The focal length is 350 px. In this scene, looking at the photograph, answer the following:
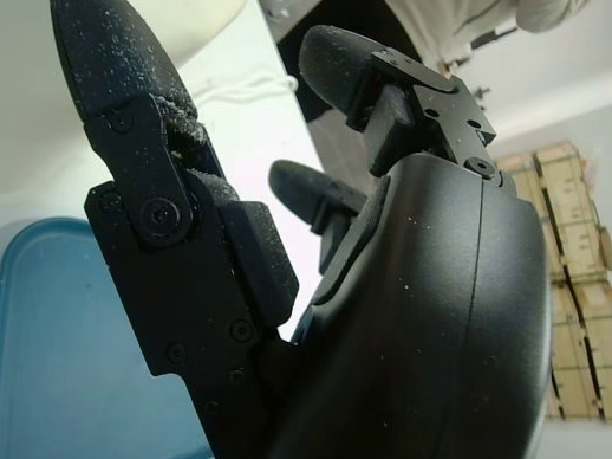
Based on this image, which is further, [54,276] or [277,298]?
[54,276]

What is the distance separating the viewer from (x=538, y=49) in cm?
289.0

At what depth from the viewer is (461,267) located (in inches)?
2.66

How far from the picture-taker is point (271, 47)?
0.528m

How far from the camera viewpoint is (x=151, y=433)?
0.747 ft

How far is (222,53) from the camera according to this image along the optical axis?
41.3 centimetres

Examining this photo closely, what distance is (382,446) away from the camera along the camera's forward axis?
5.5 centimetres

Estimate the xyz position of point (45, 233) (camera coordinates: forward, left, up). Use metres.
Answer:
(0.203, 0.153, -0.002)

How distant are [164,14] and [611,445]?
4.174 meters

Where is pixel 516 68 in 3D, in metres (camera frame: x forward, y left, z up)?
(2.984, -1.740, 1.331)

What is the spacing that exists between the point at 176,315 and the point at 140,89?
0.047 metres

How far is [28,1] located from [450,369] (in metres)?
0.151

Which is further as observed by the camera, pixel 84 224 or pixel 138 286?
pixel 84 224

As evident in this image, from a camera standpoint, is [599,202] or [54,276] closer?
[54,276]

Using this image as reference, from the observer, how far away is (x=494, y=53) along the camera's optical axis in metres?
3.068

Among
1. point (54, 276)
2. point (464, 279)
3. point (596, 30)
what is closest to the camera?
point (464, 279)

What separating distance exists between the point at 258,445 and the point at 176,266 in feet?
0.130

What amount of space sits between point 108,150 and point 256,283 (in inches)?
1.60

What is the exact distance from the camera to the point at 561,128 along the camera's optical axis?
280.6cm

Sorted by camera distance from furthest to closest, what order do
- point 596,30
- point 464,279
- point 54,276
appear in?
point 596,30 > point 54,276 > point 464,279

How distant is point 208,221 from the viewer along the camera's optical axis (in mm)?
74

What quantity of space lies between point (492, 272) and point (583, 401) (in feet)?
12.736

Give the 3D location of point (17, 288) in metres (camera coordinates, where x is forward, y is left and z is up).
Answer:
(0.184, 0.155, -0.031)
